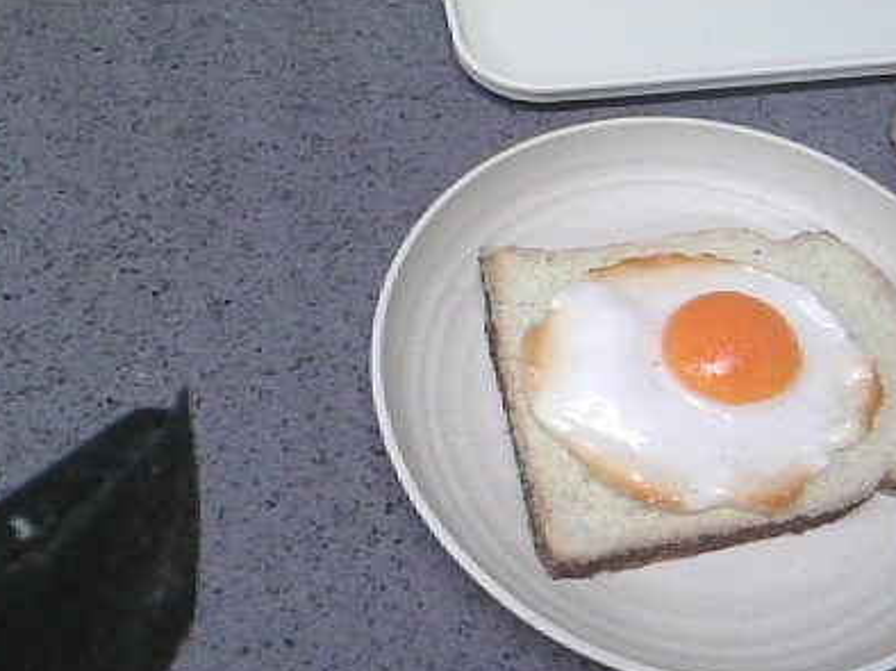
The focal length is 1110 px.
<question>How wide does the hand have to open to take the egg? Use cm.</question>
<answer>approx. 8.8cm</answer>
